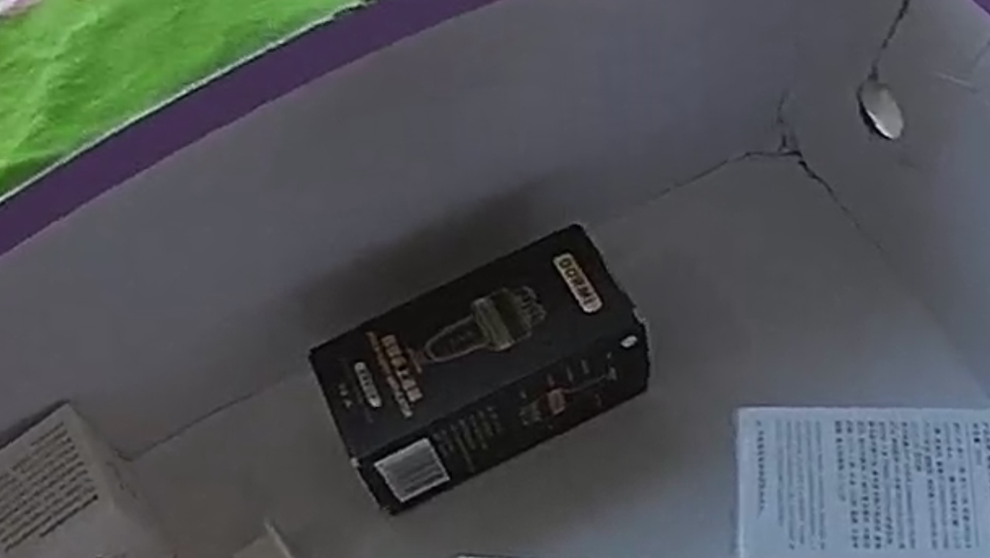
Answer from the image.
Question: Ignoring left and right, is the purple-rimmed white cardboard box located at (654, 75) up or down from the black carton located at (483, 368) in the picture?
Answer: Up

Question: Based on the image, is the black carton located at (483, 368) less than 3 cm across?
Answer: No

Question: Where the purple-rimmed white cardboard box located at (654, 75) is the reference, is the black carton located at (483, 368) right or left of it in the photo?
Answer: Left

